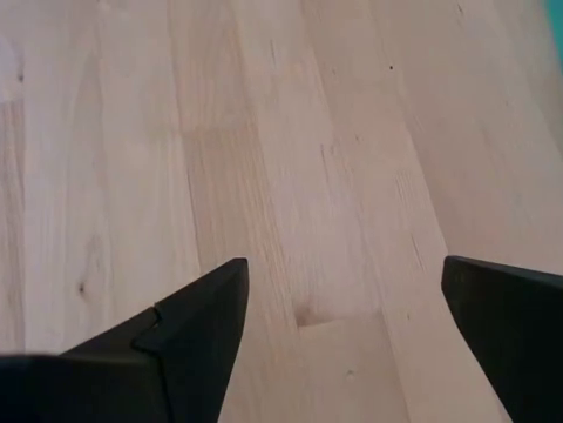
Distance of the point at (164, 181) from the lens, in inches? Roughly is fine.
Approximately 9 in.
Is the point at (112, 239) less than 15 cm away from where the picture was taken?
No.
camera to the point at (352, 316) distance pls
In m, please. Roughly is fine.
0.21 m from the camera.
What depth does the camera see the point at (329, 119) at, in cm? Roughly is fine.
Roughly 24 cm.
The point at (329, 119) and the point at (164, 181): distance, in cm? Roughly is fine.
11 cm or so.
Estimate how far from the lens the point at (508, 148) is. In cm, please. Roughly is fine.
Close to 23 cm.
